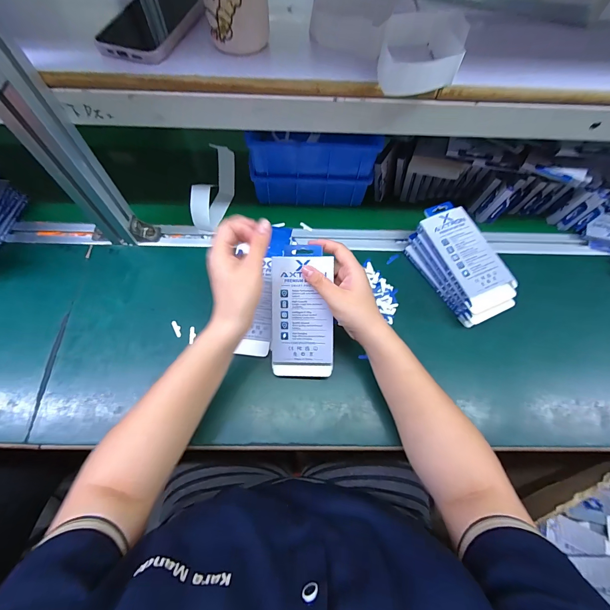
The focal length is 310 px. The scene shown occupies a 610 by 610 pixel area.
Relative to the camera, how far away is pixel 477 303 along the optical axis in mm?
431

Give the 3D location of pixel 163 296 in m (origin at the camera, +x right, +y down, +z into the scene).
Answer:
(-0.212, -0.012, 0.464)

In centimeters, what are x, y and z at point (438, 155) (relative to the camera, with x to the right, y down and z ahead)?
(20.4, -22.8, 47.4)

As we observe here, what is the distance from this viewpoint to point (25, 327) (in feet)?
1.433

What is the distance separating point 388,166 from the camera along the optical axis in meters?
0.513

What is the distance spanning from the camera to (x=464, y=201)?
21.62 inches

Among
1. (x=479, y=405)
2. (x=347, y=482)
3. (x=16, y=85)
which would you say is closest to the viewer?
(x=16, y=85)

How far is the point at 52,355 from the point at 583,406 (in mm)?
720

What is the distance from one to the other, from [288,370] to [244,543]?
0.630 feet

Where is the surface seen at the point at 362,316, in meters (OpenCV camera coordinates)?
(0.068, 0.014, 0.368)

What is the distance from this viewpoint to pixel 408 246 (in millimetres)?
500

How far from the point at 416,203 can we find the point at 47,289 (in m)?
0.615

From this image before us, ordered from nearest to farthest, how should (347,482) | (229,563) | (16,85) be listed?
(229,563) < (16,85) < (347,482)

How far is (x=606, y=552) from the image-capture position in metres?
0.703

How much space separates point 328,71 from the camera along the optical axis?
1.148ft

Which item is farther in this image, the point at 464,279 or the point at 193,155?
the point at 193,155

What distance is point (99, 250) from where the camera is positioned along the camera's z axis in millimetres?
496

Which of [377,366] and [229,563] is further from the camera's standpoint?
[377,366]

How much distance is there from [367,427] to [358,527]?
0.134 metres

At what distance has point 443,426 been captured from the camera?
342mm

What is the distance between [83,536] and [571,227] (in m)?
0.752

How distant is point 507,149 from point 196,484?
0.690m

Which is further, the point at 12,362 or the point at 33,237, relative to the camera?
the point at 33,237
